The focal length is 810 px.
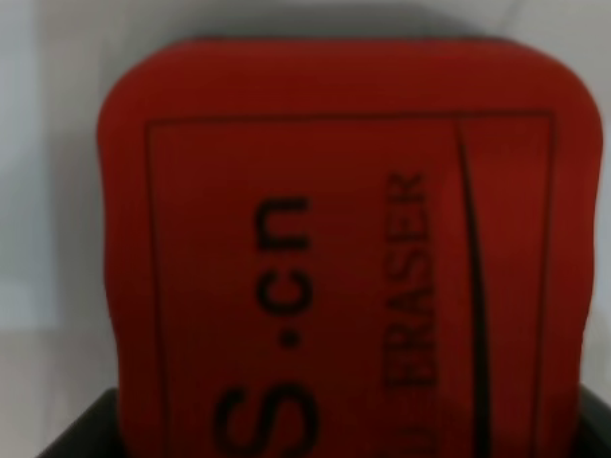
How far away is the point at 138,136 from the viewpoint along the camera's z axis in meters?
0.084

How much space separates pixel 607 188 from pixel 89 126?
7.4 centimetres

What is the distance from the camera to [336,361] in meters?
0.089

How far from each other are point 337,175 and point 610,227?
0.184ft

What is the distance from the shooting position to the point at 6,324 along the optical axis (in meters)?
0.116

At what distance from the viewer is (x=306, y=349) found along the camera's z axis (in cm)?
8.9

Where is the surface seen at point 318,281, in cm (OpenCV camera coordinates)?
(0.1, 0.6, 8.7)

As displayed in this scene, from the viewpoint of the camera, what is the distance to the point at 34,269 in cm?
11.3

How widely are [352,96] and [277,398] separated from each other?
3.4 cm

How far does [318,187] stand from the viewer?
0.085m

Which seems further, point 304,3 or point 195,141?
point 304,3

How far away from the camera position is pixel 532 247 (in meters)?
0.088

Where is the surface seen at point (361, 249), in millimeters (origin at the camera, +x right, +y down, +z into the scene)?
(6, 2, 87)

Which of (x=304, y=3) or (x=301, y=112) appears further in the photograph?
(x=304, y=3)

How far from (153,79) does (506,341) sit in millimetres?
47

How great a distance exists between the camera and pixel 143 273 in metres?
0.086

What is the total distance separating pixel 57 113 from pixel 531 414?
0.068m

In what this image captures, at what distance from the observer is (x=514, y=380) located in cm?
9.1

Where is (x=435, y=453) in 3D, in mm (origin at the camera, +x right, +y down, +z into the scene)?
(14, 25, 92)

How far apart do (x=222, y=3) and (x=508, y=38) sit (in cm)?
3.8
